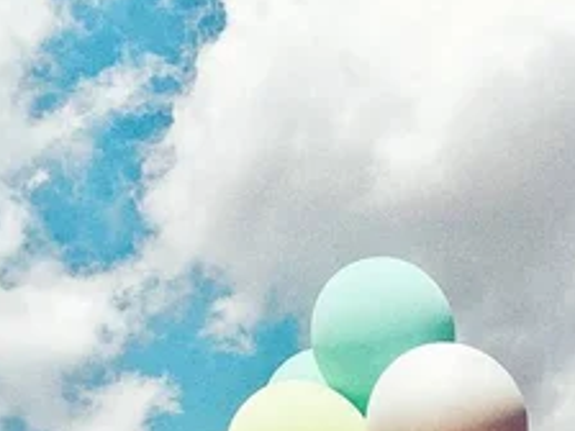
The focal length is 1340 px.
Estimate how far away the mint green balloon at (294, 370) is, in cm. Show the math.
Opposite edges: (269, 381), (326, 385)
Real size ≈ 24.2 cm
Size in the image = sqrt((326 - 269)^2 + (385 - 381)^2) = 57 px
Depth = focal length * real size / size in the image = 1340 * 24.2 / 57 = 568.9 cm
